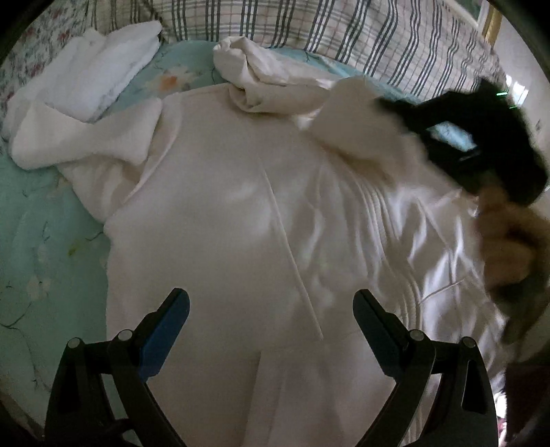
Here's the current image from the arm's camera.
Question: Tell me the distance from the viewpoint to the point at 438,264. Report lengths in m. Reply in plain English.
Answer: I'd estimate 0.186m.

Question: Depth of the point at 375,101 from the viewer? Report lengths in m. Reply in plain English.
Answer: 0.160m from the camera.

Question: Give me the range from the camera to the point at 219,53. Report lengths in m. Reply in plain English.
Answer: Maybe 0.283m.

